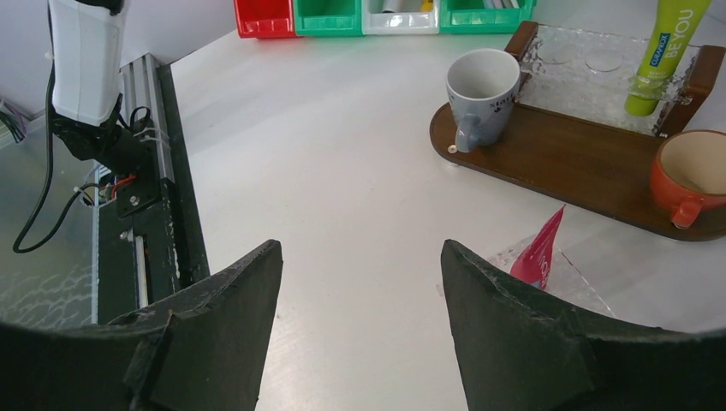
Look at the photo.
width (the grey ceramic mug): 0.060 m
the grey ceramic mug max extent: 0.098 m
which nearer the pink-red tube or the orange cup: the pink-red tube
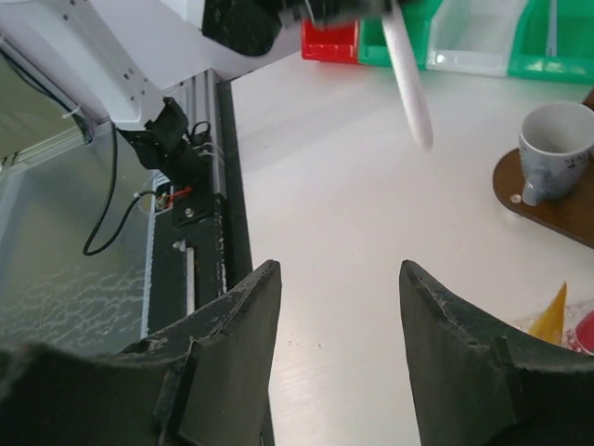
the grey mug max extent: 0.096 m
